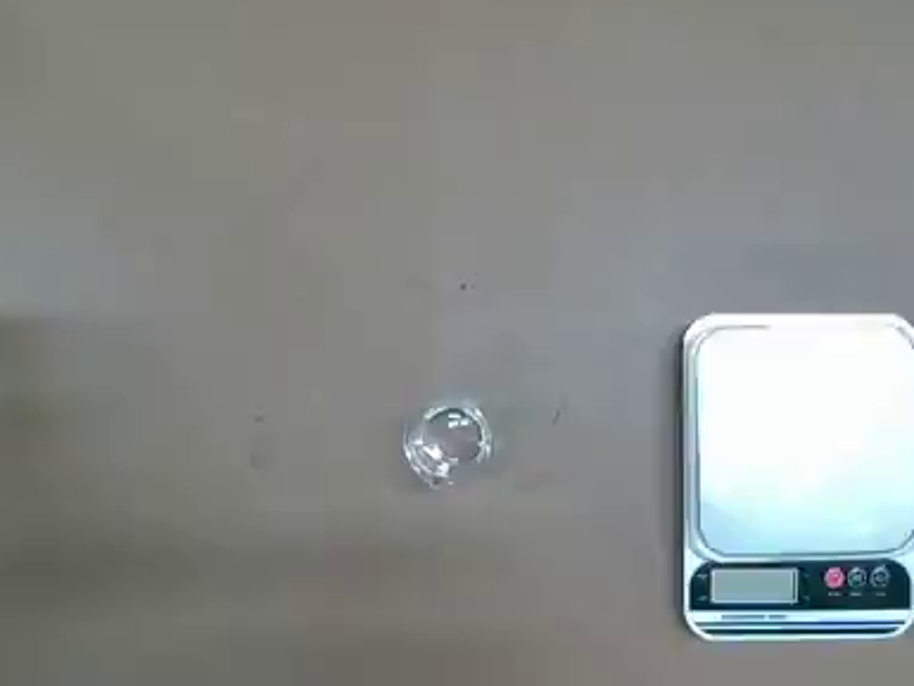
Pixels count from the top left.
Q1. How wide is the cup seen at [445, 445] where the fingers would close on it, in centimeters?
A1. 5.6 centimeters.

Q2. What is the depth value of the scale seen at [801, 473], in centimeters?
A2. 56.0 centimeters.

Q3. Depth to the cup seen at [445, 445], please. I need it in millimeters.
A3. 587 millimeters.

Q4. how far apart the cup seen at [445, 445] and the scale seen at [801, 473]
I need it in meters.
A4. 0.222 meters.

